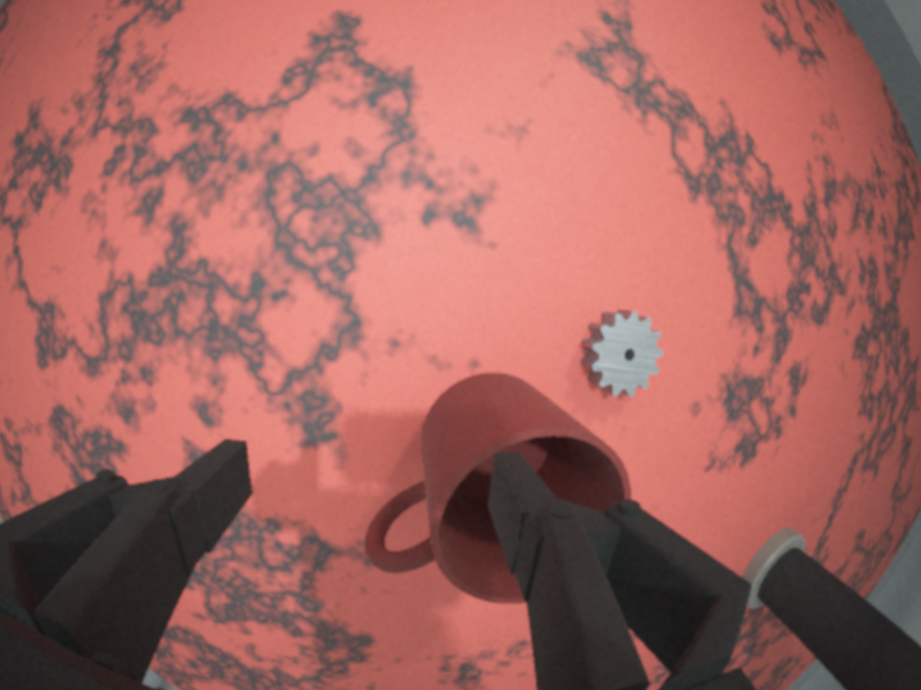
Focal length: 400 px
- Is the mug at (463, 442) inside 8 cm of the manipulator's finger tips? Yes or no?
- Yes
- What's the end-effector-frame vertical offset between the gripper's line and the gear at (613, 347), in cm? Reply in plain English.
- I'd say 2.0 cm up.
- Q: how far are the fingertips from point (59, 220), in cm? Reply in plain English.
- 28.7 cm in a straight line.
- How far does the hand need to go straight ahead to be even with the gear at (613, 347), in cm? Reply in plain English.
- That'd be 10.2 cm.
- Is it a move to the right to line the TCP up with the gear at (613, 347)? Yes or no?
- Yes
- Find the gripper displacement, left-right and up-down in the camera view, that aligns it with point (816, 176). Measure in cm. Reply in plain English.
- You'd go 36.7 cm to the right and 17.0 cm up.
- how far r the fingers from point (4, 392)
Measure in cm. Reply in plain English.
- roughly 35.4 cm
